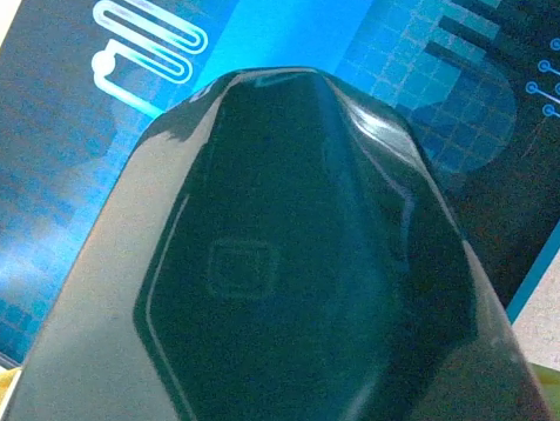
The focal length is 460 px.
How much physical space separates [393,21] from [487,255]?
39.2 centimetres

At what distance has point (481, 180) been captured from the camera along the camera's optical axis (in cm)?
71.4

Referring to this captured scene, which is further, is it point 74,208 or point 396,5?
point 74,208

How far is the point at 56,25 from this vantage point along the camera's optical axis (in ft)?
2.50

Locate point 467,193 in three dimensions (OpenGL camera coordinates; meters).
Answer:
(0.291, 0.027, -0.717)

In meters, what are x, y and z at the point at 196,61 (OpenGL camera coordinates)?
(-0.136, 0.241, -0.744)

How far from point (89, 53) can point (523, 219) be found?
747 mm

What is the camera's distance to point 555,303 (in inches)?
23.09

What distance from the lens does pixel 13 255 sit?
2.600 ft

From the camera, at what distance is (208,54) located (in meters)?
0.74

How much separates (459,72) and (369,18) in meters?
0.16

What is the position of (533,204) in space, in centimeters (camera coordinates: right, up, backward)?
(38.9, 1.0, -71.0)

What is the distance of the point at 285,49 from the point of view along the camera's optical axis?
2.399 ft

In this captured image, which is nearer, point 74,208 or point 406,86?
point 406,86

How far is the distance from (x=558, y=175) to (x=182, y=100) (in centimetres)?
59.9

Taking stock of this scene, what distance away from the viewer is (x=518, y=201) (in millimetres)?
711

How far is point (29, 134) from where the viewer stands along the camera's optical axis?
777 millimetres

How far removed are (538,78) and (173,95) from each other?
0.57 metres

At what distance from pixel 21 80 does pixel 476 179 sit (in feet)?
2.52

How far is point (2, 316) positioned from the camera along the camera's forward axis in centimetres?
80.1
